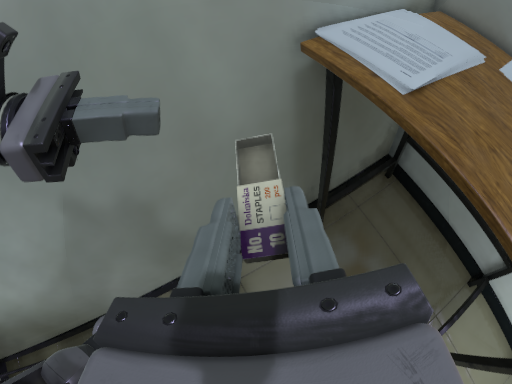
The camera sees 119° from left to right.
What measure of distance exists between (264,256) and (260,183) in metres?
0.050

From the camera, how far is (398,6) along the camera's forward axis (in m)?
0.393

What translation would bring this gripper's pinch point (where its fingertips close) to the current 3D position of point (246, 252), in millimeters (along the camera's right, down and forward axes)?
(-9, 24, -8)

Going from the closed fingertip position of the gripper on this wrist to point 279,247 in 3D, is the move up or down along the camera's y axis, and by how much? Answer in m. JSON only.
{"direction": "down", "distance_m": 0.020}

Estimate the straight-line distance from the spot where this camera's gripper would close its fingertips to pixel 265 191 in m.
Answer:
0.016

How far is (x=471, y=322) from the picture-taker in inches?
25.99

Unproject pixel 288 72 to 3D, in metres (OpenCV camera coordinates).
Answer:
(0.063, -0.232, 0.437)

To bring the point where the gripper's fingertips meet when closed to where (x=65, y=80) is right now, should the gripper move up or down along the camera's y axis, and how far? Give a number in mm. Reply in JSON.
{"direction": "up", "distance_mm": 112}

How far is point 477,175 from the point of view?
198 millimetres

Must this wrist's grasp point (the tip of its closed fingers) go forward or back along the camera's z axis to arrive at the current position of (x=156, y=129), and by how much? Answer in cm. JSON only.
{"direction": "forward", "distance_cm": 3.8}

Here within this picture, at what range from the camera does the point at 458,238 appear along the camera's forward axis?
78.1 cm

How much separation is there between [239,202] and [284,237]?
0.126 ft

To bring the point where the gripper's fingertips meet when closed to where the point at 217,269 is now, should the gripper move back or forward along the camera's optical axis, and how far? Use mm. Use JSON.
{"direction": "back", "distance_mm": 61}

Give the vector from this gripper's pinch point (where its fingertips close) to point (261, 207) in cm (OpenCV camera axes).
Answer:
(0.0, -0.2, 0.4)

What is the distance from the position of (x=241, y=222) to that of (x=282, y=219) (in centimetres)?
2.6

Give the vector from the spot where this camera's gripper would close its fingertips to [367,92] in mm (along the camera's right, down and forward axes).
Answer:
(147, -146, 137)

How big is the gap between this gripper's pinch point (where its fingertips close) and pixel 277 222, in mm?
12

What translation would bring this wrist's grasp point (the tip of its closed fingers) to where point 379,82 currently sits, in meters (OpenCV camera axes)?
(0.167, -0.163, 0.134)

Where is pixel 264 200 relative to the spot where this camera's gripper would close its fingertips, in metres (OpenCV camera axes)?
(0.002, -0.007, 0.006)

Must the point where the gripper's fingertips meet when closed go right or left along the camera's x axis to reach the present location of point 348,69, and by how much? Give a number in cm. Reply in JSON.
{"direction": "right", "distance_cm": 13.0}
